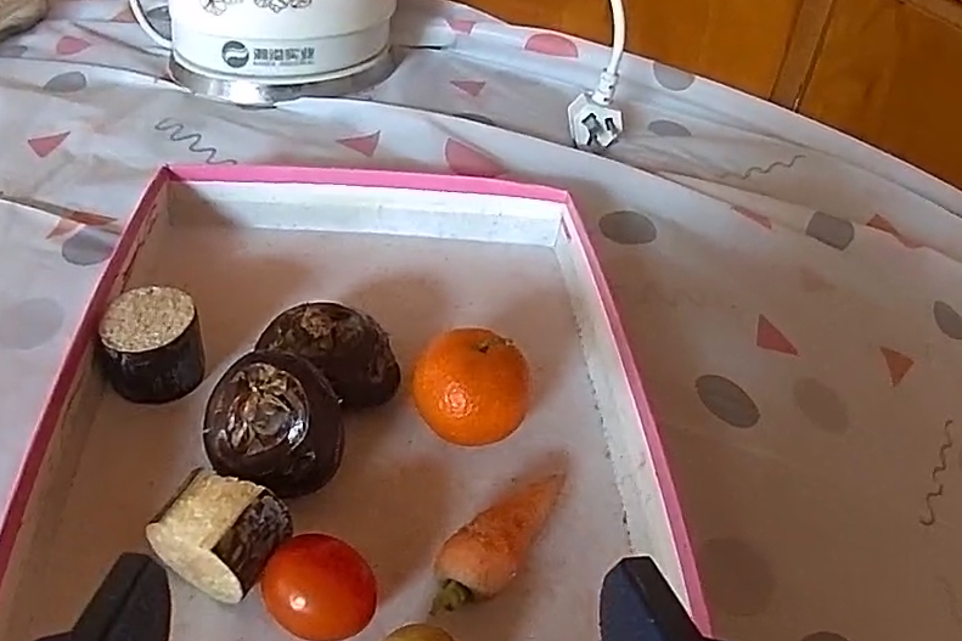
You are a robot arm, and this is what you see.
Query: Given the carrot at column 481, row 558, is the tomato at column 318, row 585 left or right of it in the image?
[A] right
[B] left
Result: B
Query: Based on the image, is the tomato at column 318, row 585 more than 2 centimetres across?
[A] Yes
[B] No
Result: A
